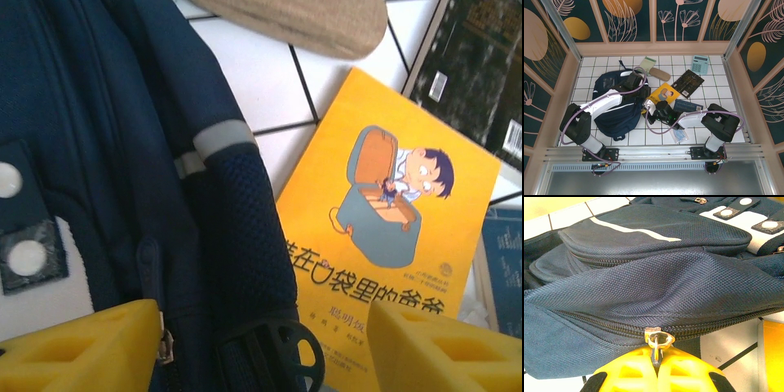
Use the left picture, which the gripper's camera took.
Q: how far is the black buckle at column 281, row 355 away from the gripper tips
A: About 21mm.
